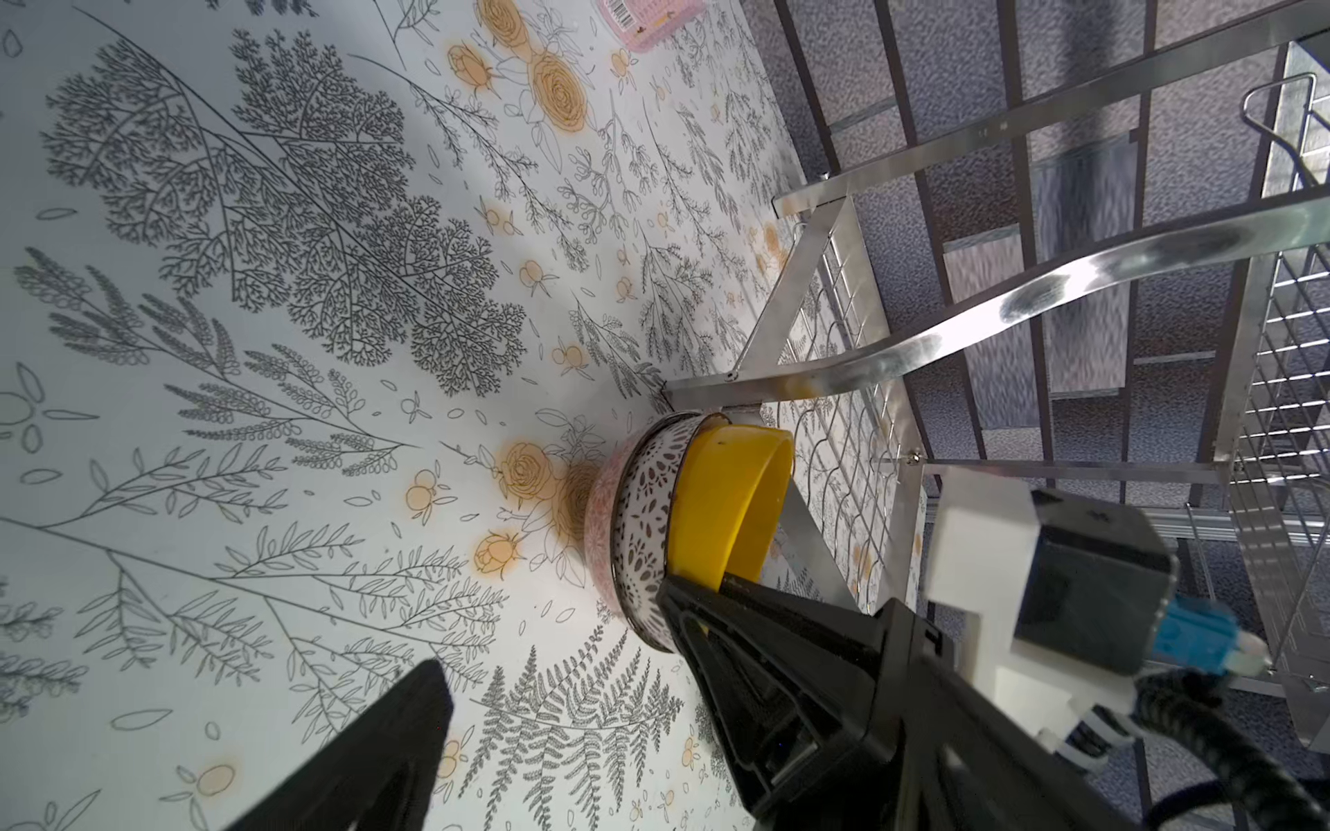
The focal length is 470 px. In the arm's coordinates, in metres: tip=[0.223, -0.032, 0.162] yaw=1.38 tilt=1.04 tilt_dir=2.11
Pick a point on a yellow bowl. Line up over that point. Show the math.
Yellow bowl: pixel (731, 486)
Going straight down, the gripper lands at: (381, 584)
Error right in the picture ≈ 0.086 m
Error up in the picture ≈ 0.036 m
Picture right, in the arm's axes = (cos(yaw), sin(yaw)) = (cos(1.38), sin(1.38)) = (0.190, 0.982)
Picture up, in the arm's axes = (-sin(yaw), cos(yaw)) = (-0.982, 0.190)
Move = error right · picture right + error up · picture up = 0.086 · (0.190, 0.982) + 0.036 · (-0.982, 0.190) = (-0.019, 0.091) m
New position = tip + move = (0.223, -0.032) + (-0.019, 0.091) = (0.204, 0.059) m
Length of the move = √((-0.019)² + 0.091²) = 0.093 m
Lined up to begin with (within 0.02 m)? 0.093 ≥ 0.02, so no
